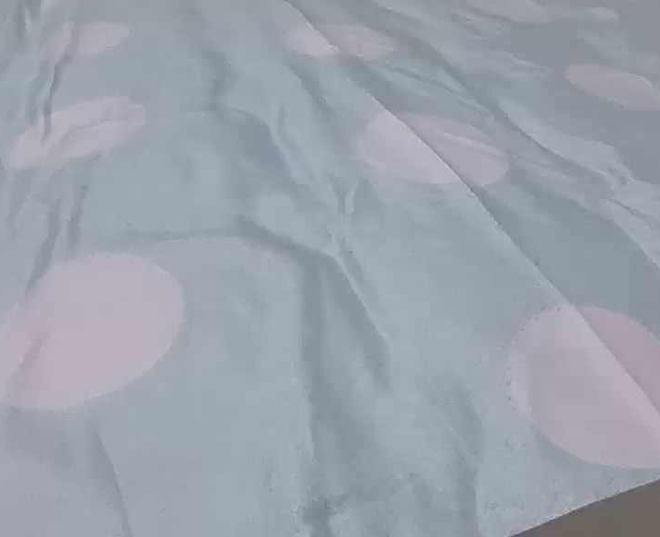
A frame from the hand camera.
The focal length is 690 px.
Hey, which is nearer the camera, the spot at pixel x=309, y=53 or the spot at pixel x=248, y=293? Of the spot at pixel x=309, y=53 and the spot at pixel x=248, y=293, nearest the camera position is the spot at pixel x=248, y=293.
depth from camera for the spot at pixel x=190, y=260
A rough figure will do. The distance from the camera to the spot at pixel x=190, y=260 comes out to 0.25 m.
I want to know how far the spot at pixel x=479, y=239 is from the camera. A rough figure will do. Along the camera's viewing axis, the spot at pixel x=479, y=239 is 0.26 m out.
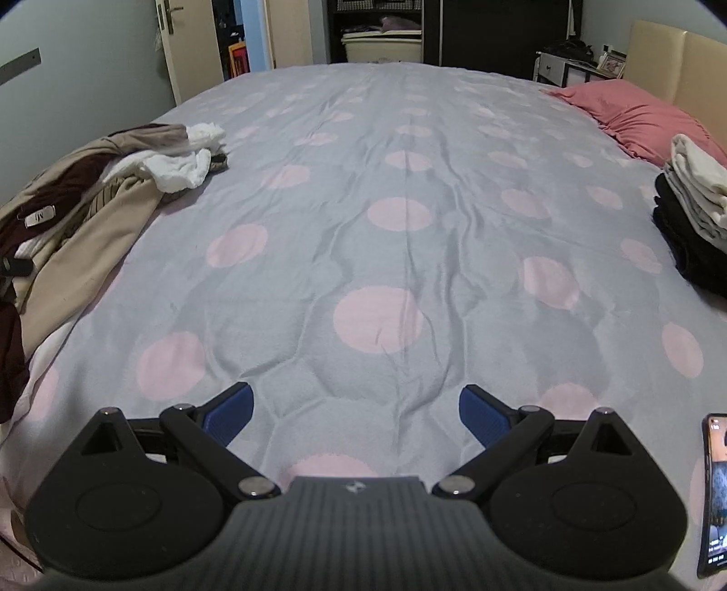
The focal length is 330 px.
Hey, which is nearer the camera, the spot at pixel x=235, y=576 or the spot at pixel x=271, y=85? Of the spot at pixel x=235, y=576 and the spot at pixel x=271, y=85, nearest the camera position is the spot at pixel x=235, y=576.
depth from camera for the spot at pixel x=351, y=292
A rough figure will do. The distance from the camera to the spot at pixel x=351, y=292 comes out to 0.29 m.
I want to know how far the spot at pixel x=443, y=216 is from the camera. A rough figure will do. Along the camera's viewing axis, the spot at pixel x=443, y=216 is 0.36 m out.
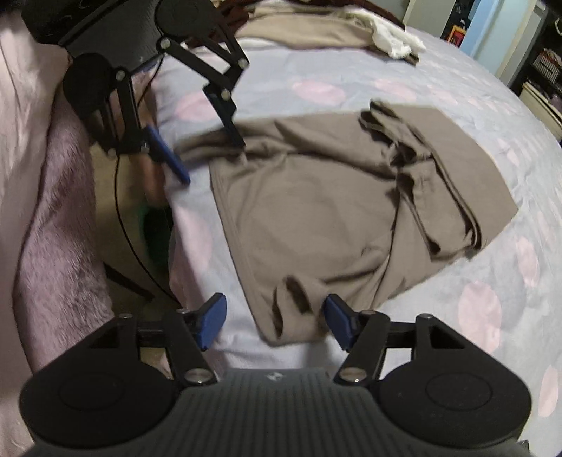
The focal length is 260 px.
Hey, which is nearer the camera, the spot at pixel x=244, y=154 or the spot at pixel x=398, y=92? Of the spot at pixel x=244, y=154 and the spot at pixel x=398, y=92, nearest the camera position is the spot at pixel x=244, y=154.
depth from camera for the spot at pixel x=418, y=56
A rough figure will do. The distance from the camera to the spot at pixel x=418, y=56 comes out to 0.54 m.
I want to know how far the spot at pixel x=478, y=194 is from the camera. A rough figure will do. Along the camera's viewing axis, the spot at pixel x=478, y=194 is 0.25 m out.
